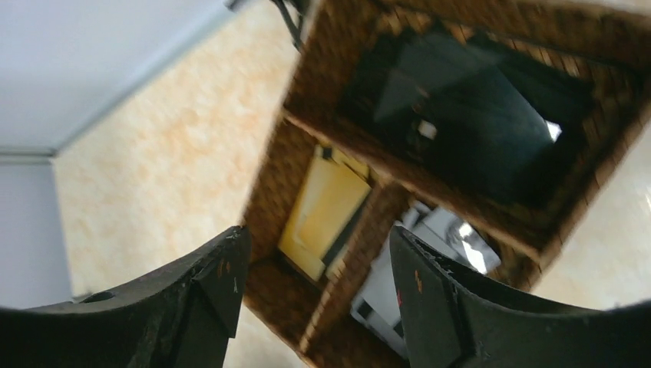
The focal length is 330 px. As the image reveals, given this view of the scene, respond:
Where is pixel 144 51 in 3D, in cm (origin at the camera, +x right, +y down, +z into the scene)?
(-24.1, -18.0, 43.8)

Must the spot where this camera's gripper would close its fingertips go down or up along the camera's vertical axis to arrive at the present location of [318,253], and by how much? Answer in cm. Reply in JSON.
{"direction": "down", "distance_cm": 4.2}

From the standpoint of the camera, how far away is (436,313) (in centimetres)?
8.7

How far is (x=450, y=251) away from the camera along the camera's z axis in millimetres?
246

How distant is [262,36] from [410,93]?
18.5cm

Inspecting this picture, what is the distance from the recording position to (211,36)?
0.40 m

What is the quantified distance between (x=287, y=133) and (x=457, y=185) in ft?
0.44

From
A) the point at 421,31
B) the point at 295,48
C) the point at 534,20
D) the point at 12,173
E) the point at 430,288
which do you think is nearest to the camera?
the point at 430,288

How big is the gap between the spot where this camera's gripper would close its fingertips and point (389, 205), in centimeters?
10.2

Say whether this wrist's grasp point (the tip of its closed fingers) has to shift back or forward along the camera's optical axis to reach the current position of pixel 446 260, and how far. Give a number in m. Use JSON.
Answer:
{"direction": "back", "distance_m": 0.048}

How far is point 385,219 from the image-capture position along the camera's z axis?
247 millimetres

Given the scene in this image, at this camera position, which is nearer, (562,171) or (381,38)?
(562,171)

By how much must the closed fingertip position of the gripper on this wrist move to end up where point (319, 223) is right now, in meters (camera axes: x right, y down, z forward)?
(-0.002, 0.014, 0.158)

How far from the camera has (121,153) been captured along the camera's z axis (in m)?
0.52

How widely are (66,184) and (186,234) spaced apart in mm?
393

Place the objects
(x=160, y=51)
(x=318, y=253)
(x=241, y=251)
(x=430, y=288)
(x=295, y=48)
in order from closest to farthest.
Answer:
(x=430, y=288) → (x=241, y=251) → (x=318, y=253) → (x=295, y=48) → (x=160, y=51)

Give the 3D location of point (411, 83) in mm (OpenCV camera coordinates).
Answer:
(67, -80, 257)

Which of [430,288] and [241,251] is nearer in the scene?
[430,288]

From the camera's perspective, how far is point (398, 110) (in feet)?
0.86

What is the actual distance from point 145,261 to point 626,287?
0.55 meters

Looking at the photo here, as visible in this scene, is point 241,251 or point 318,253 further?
point 318,253

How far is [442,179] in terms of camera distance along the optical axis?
246 millimetres

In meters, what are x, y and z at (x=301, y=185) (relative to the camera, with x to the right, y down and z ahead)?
(-0.023, -0.001, 0.316)

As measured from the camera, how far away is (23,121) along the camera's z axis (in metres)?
0.55

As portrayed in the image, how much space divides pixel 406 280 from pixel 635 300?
0.18 meters

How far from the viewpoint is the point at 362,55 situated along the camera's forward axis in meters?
0.28

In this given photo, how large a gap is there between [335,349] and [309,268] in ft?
0.26
